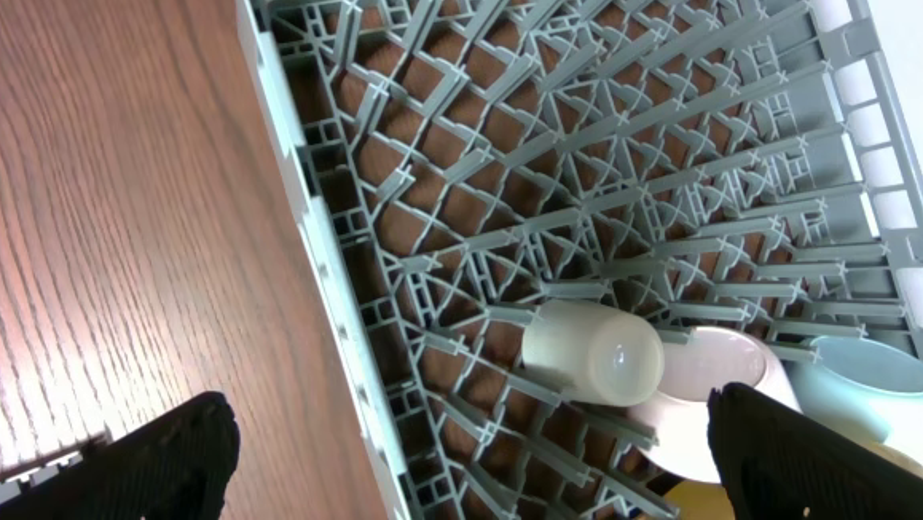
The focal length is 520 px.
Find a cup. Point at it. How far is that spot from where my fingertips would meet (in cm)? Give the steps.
Where the fingertips would meet: pixel (458, 417), depth ≈ 9.5 cm
Cup: pixel (598, 350), depth ≈ 32.5 cm
Forward = object depth − fingertip depth = 32.5 − 9.5 = 23.0 cm
Right of the fingertips ≈ 8.5 cm
Down from the fingertips ≈ 3.9 cm
Total distance = √(forward² + right² + down²) = √(23.0² + 8.5² + 3.9²) = 24.8 cm
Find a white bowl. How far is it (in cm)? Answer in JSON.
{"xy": [683, 426], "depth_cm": 34.0}
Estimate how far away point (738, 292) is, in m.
0.47
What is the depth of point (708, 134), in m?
0.48
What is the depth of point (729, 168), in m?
0.48
